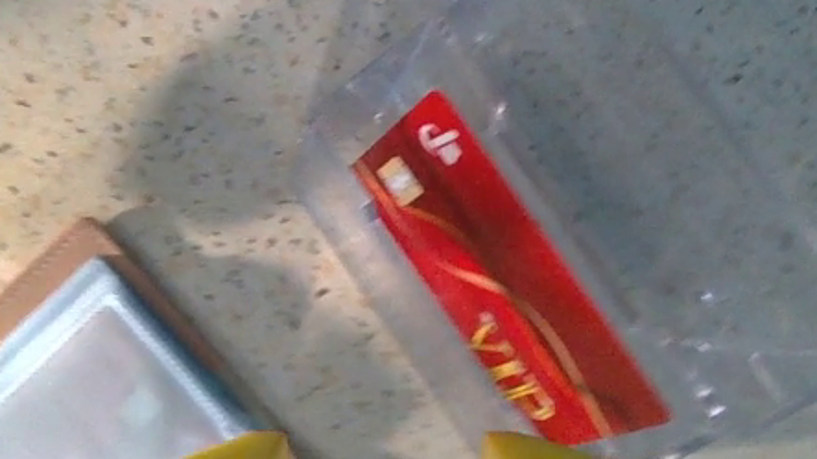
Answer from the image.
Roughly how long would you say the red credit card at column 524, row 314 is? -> 8.4cm.
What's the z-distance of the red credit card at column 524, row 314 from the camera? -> 16.1cm.
